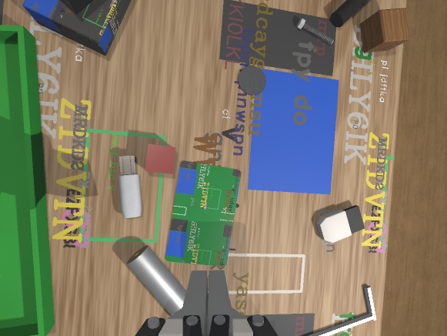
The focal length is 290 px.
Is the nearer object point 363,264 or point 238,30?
point 238,30

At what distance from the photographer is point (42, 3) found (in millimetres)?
197

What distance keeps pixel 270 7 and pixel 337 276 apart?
25.6 centimetres

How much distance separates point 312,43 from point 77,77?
20.6 centimetres

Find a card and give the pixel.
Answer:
[203,214]

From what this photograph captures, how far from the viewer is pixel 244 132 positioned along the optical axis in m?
0.257

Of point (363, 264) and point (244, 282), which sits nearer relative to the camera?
point (244, 282)

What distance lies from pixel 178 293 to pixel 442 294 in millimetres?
1372

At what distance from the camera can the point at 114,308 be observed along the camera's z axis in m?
0.236

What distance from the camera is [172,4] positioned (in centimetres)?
24.3

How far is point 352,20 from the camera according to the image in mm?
278

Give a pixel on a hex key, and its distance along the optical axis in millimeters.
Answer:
(342, 325), 275 millimeters

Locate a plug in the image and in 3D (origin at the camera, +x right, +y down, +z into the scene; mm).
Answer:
(129, 187), at (-73, 15, 225)

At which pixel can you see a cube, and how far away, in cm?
(160, 159), 22.2 cm

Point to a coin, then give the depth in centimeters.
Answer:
(252, 80), 25.6 centimeters

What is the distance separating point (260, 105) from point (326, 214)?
0.118 meters

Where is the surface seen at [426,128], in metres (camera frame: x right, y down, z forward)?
(0.787, -0.154, 1.141)

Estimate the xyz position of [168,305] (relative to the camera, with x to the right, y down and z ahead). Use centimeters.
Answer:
(-4.3, 10.7, 22.5)

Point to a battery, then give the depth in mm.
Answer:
[158, 279], 223 mm

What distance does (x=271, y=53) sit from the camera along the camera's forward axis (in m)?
0.262

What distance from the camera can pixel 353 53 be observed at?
10.98 inches

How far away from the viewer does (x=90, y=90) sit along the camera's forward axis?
23.0cm
